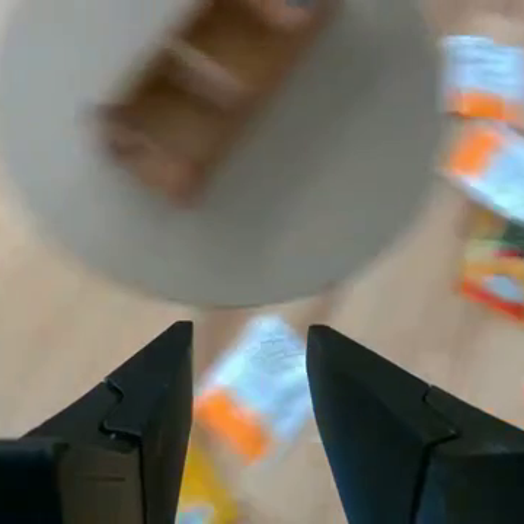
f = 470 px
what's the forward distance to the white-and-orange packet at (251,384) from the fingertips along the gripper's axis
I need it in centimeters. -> That'd be 17 centimeters.
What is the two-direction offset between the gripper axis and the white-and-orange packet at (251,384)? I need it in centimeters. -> Move 1 centimeter right and 13 centimeters down.
